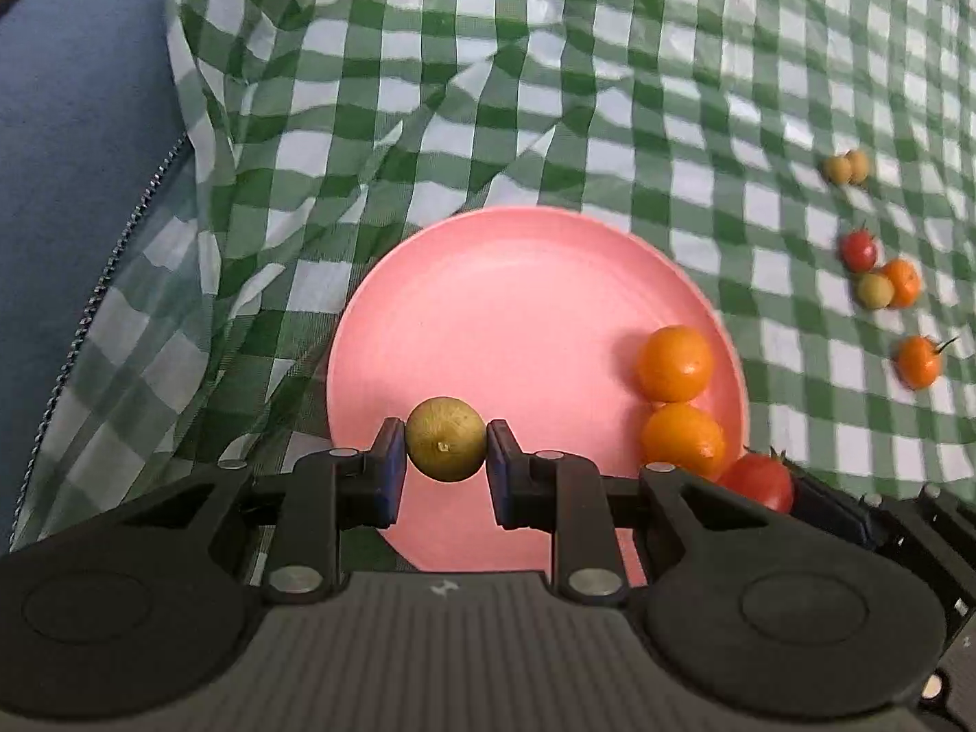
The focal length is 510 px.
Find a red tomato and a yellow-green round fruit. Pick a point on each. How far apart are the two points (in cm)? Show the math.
Red tomato: pixel (859, 250), depth ≈ 28.4 cm
Yellow-green round fruit: pixel (444, 429), depth ≈ 13.3 cm
Difference across the image ≈ 31.4 cm
Depth difference = 28.4 − 13.3 = 15.1 cm
Total distance = √(difference across the image² + depth difference²) = √(31.4² + 15.1²) = 34.8 cm
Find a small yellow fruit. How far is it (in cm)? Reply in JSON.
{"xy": [874, 287], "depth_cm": 26.8}
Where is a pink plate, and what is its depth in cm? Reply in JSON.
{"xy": [524, 315], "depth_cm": 25.3}
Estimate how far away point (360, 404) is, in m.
0.21
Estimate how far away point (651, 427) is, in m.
0.21
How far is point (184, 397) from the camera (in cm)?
20.4
